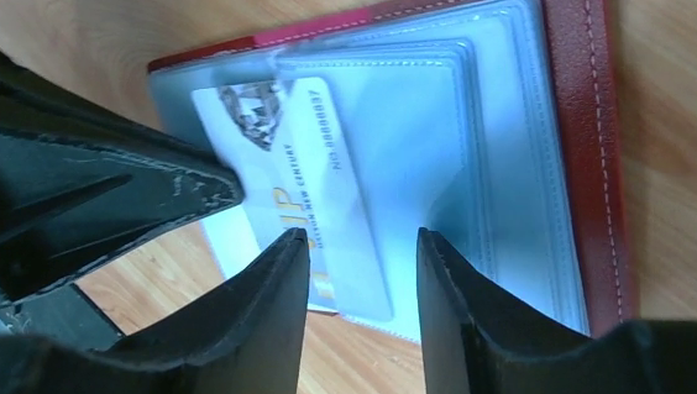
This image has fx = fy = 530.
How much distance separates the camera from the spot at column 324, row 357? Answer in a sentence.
Measured from the camera, the spot at column 324, row 357 is 8.7 inches away.

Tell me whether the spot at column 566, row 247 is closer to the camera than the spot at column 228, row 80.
yes

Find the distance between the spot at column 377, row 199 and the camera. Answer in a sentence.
The z-distance from the camera to the spot at column 377, row 199 is 6.1 inches.

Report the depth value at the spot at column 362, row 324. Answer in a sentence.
The depth of the spot at column 362, row 324 is 7.8 inches.

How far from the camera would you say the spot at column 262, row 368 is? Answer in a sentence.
Along the camera's viewing axis, the spot at column 262, row 368 is 3.3 inches out.

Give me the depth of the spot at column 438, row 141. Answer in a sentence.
Seen from the camera, the spot at column 438, row 141 lies at a depth of 5.4 inches.

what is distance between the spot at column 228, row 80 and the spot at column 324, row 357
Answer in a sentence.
The straight-line distance between the spot at column 228, row 80 and the spot at column 324, row 357 is 4.7 inches.

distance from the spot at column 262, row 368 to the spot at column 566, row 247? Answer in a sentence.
The distance from the spot at column 262, row 368 to the spot at column 566, row 247 is 3.3 inches.

